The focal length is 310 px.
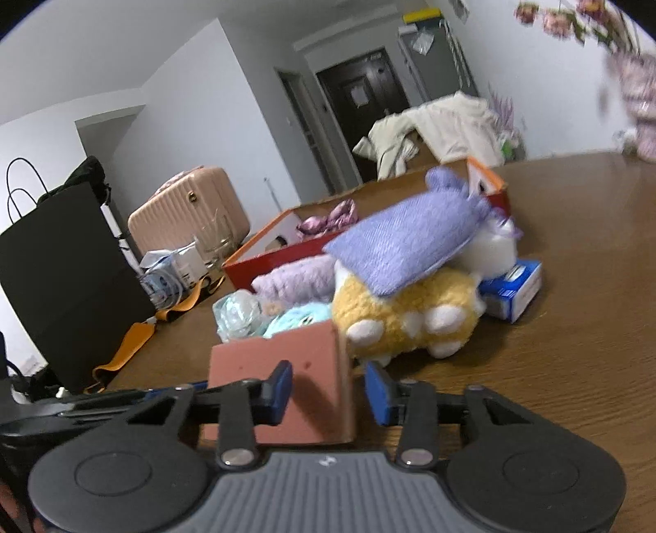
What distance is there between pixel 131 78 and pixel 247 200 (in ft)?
6.943

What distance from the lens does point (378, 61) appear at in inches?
137.35

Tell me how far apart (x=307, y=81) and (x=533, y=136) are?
3.569m

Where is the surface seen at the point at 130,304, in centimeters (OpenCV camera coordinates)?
(-37.8, 1.5, 49.4)

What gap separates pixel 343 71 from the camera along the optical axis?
371.0 cm

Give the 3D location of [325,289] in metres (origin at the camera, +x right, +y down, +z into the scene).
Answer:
(-0.004, -0.006, 0.276)

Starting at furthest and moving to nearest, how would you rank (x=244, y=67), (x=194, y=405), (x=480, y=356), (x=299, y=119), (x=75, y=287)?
1. (x=299, y=119)
2. (x=244, y=67)
3. (x=75, y=287)
4. (x=480, y=356)
5. (x=194, y=405)

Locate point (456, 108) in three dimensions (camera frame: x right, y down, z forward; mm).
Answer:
(472, -696, 901)

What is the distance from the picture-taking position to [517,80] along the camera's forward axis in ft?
3.665

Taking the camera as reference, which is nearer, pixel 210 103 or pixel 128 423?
pixel 128 423

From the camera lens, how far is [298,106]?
338.7 cm

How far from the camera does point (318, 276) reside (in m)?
0.275

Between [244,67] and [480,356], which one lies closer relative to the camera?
[480,356]

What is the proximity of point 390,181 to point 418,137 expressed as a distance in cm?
75.7

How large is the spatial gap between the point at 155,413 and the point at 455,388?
16.1cm

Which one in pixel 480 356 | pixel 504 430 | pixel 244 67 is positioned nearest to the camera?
pixel 504 430

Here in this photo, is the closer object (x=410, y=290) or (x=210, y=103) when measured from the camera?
(x=410, y=290)

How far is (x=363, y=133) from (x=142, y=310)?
4584mm

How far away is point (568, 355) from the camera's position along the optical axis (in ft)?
0.474

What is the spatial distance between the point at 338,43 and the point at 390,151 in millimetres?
4013

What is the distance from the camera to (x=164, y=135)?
108.72 inches

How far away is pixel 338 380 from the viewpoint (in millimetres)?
149

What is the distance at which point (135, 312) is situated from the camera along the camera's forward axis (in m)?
0.502
